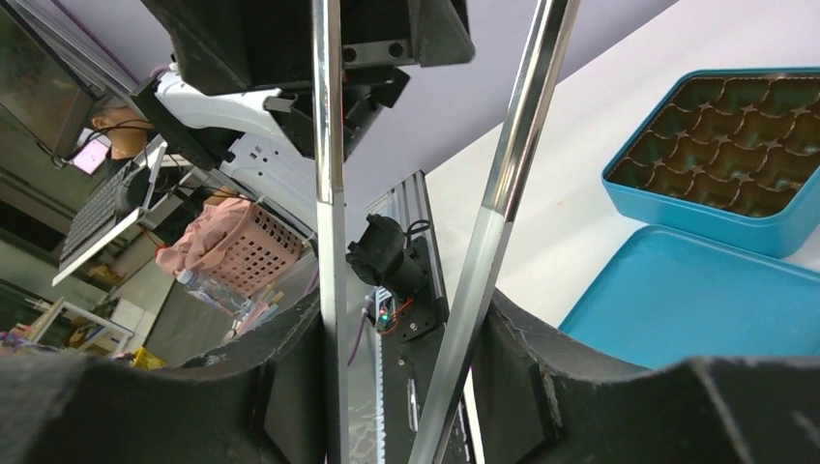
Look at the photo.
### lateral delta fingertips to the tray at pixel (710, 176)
It's 30.4 centimeters right.

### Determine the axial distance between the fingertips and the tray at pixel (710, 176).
Estimated 22.5 centimeters.

